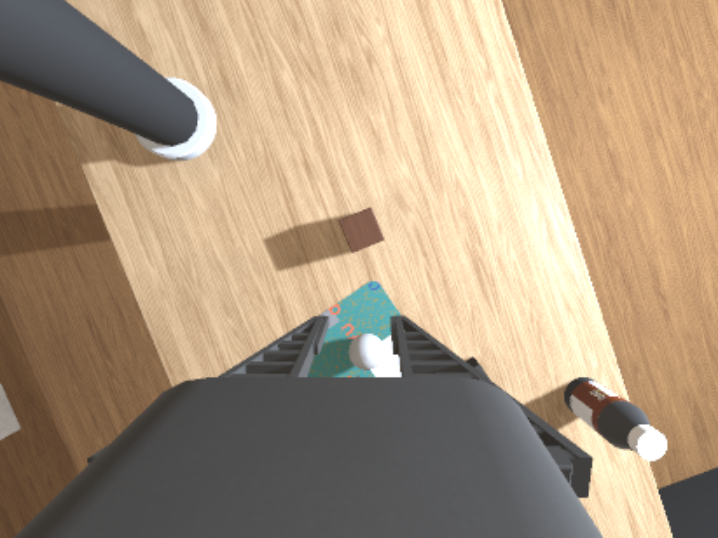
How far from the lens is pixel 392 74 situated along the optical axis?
1.497 feet

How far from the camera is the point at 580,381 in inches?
18.56

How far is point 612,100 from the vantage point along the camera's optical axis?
1.347 meters

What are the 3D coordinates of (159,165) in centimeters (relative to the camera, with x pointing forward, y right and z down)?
(47.1, -23.4, -12.4)

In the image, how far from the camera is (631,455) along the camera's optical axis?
489mm

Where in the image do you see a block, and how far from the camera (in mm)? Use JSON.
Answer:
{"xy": [360, 229], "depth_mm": 432}

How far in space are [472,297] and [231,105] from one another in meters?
0.373

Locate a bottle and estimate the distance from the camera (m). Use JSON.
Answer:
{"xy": [614, 418], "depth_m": 0.395}

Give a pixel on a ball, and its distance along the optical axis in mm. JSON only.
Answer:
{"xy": [365, 351], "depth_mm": 440}

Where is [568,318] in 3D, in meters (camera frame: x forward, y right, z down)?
(0.476, 0.268, 0.063)

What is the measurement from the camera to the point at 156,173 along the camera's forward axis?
472 mm

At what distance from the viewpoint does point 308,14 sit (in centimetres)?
45.3

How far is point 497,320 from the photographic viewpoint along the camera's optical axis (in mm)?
478

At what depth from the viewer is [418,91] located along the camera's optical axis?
45.7 centimetres
